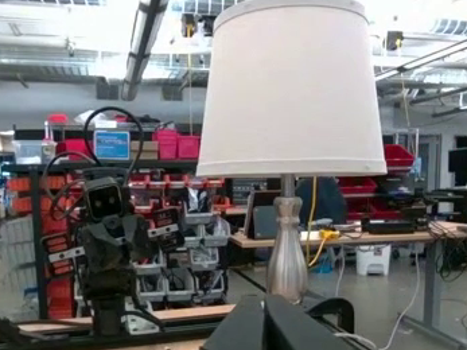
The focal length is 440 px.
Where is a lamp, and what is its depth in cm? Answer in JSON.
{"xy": [292, 125], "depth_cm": 49.3}
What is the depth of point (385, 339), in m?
2.886
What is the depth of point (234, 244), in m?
2.525
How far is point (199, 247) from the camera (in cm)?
228.8
